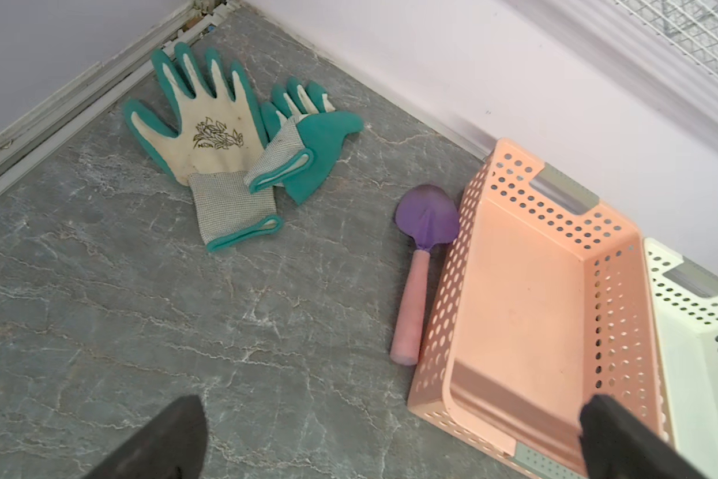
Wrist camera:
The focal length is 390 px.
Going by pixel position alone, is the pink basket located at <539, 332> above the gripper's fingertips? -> yes
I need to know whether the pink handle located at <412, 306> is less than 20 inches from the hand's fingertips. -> yes
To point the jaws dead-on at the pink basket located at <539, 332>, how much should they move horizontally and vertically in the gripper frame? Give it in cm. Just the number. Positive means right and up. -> [17, -23]
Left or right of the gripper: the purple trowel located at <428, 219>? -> right
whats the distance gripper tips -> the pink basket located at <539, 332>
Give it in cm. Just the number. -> 39
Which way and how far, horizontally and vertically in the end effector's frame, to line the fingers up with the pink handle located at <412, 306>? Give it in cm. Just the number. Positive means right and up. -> [3, -16]
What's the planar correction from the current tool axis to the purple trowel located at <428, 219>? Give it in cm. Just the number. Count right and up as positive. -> [5, -12]
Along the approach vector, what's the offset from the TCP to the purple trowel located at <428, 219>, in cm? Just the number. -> 31
